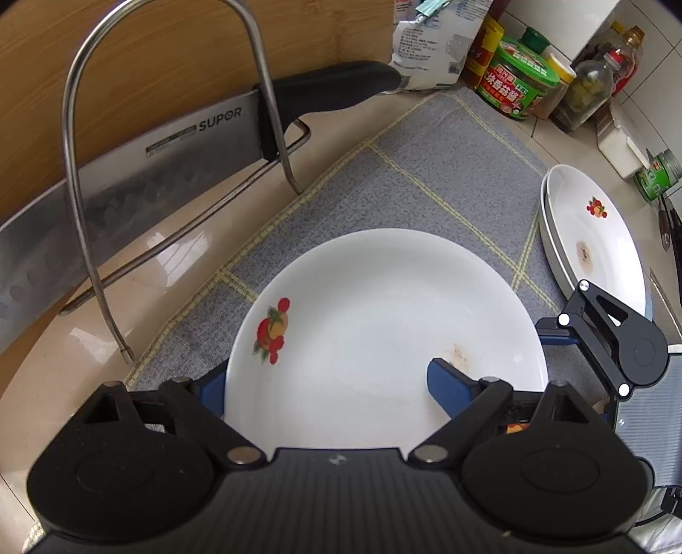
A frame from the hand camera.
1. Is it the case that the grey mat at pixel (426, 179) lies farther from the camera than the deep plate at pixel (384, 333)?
yes
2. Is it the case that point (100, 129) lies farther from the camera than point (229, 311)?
no
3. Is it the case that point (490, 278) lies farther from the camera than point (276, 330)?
yes
